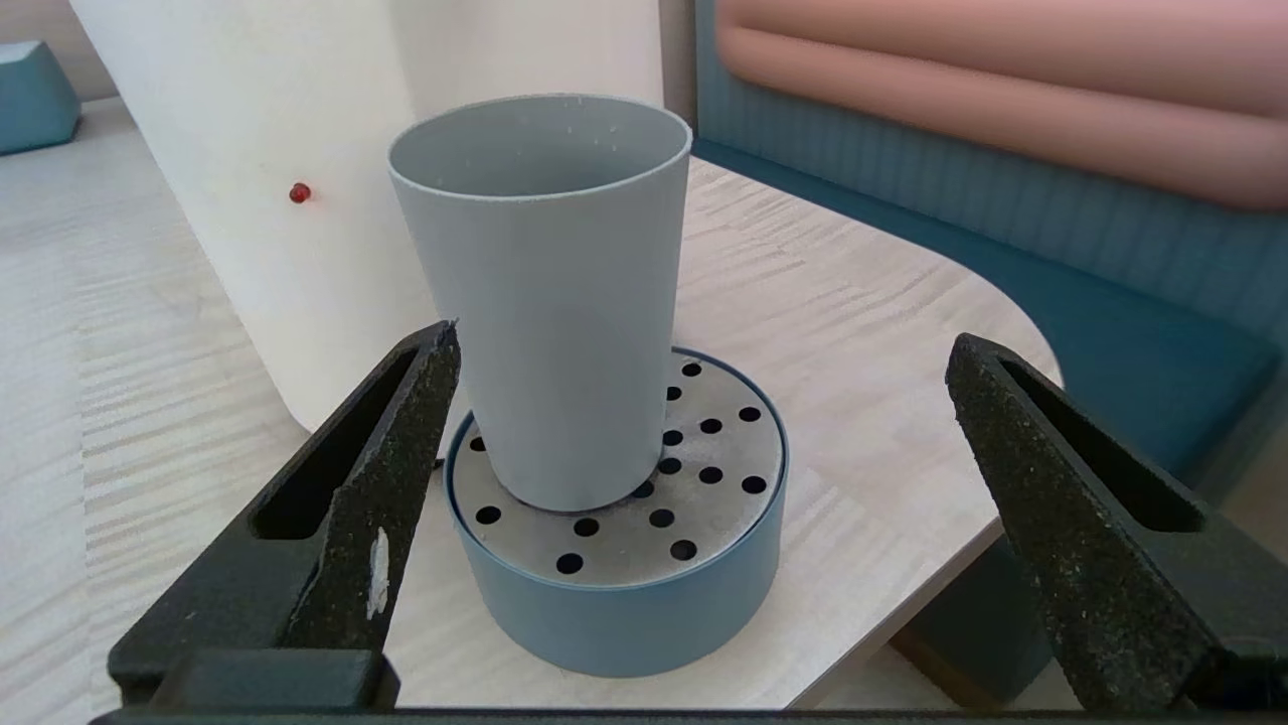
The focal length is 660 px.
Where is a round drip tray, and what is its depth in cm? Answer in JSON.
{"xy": [624, 585], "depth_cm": 19.1}
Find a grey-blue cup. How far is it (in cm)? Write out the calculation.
Pixel: (538, 177)
Edge pixels: (506, 488), (545, 96)
Size in pixels = √((545 - 506)² + (488 - 96)²) = 394 px
Physical size ≈ 12.2 cm
Depth = focal length · physical size / size in pixels = 660 · 12.2 / 394 = 20.4 cm
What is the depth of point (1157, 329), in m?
0.80
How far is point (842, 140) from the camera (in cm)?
116.2
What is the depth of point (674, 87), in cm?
142.2
